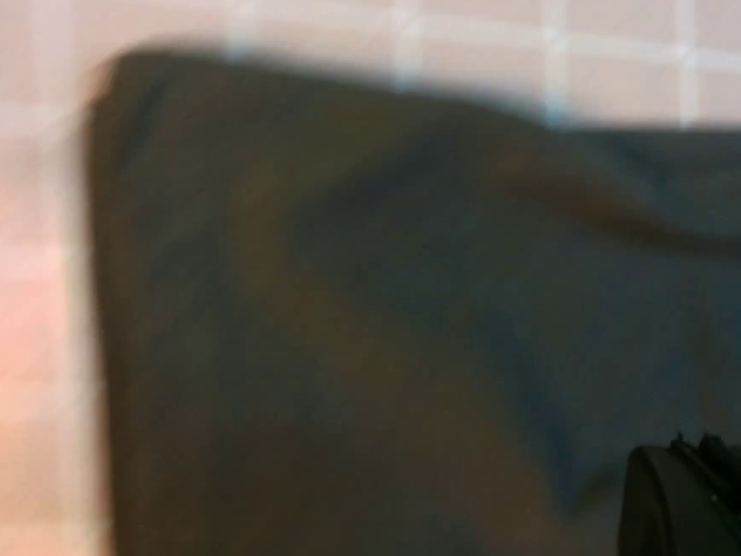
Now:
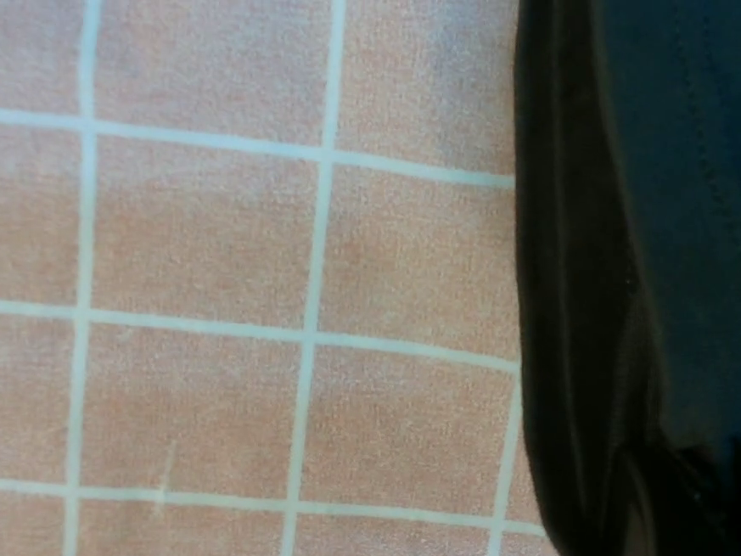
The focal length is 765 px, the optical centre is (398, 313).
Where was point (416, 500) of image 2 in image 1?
out of view
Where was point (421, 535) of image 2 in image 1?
out of view
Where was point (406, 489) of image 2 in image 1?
out of view
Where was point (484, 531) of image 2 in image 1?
out of view
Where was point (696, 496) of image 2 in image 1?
on the gripper
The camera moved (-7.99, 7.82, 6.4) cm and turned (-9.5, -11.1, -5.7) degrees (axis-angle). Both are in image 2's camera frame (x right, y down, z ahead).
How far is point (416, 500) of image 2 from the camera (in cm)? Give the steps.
Same point in image 1: out of view, so can't triangulate
Depth by eye ≈ 17.5 cm
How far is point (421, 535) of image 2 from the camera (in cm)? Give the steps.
Same point in image 1: out of view, so can't triangulate
Depth by eye ≈ 17.7 cm
